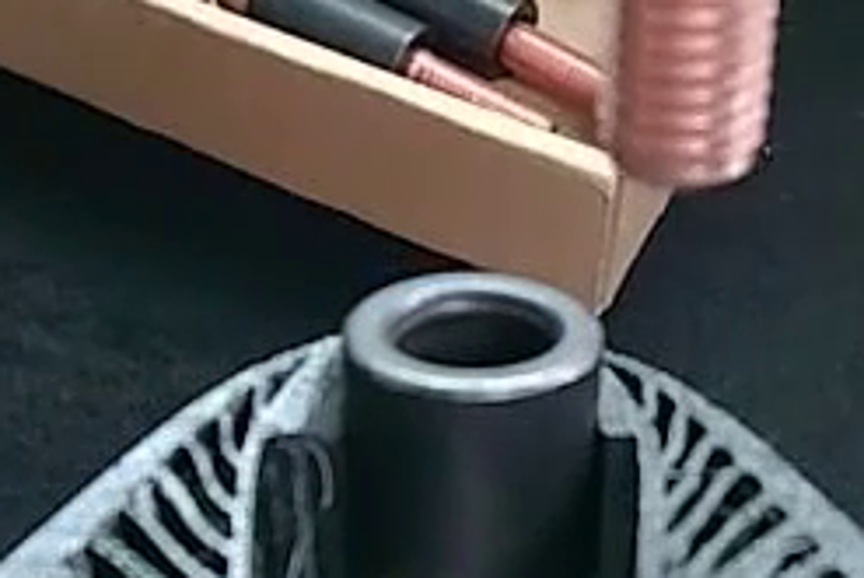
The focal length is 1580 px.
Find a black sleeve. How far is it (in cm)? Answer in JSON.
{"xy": [470, 537], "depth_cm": 11.6}
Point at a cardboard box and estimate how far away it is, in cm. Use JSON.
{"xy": [250, 96], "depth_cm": 29.1}
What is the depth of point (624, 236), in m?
0.29
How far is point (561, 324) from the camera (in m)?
0.12
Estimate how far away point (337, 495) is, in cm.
12.0
